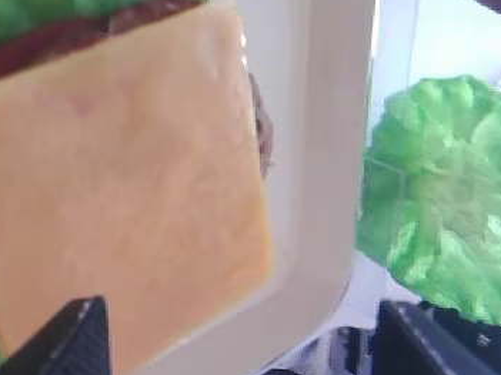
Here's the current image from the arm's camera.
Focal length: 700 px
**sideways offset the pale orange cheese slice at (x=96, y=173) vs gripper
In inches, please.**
1.3 inches left to line up with the pale orange cheese slice at (x=96, y=173).

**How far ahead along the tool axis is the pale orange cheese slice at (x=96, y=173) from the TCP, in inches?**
1.8 inches forward.

